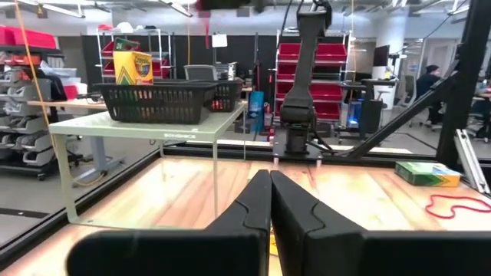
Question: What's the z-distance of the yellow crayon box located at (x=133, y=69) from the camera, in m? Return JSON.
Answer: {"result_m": 0.349}

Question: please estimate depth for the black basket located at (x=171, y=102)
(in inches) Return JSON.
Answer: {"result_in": 13.3}

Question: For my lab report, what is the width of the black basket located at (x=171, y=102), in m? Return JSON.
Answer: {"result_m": 0.054}

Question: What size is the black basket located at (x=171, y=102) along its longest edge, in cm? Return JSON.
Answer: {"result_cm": 15.0}

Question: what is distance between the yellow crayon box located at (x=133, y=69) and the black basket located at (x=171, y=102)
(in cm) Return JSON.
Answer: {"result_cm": 7.6}

